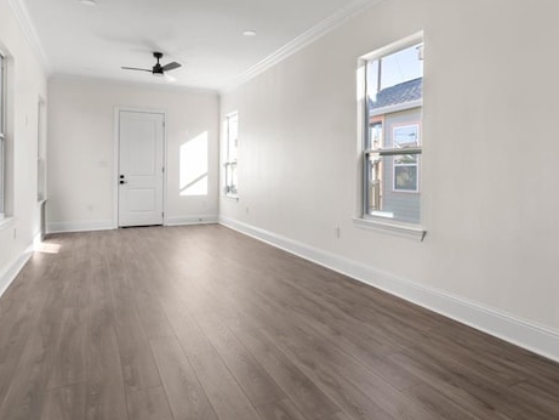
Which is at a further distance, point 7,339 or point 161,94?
point 161,94

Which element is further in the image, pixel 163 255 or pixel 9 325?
pixel 163 255

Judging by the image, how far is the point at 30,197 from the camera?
4.93 meters

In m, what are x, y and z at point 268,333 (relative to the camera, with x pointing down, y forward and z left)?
(0.83, 2.63, 0.08)

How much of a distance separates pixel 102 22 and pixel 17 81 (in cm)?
113

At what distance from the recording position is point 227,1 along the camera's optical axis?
376 centimetres

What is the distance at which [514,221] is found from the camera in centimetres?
252

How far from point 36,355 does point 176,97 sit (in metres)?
6.15

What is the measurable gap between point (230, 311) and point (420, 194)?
6.03 feet

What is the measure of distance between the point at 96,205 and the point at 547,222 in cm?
687

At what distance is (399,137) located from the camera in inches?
138

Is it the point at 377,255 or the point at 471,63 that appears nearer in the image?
the point at 471,63

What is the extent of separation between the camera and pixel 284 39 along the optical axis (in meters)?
4.82

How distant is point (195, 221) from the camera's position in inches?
311

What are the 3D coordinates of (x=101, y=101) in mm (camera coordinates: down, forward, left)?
(-2002, 6938, 3281)

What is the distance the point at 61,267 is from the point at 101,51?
304cm

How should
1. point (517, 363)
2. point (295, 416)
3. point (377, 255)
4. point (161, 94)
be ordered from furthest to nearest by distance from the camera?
point (161, 94) → point (377, 255) → point (517, 363) → point (295, 416)

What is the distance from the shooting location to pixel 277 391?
1.93 meters

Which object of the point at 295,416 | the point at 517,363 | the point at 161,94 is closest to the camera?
the point at 295,416

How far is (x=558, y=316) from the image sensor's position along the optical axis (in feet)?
7.56

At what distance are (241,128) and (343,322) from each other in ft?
15.3

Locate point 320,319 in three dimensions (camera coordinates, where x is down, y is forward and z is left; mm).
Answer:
(812, 2882, -305)

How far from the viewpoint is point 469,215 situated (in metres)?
2.81
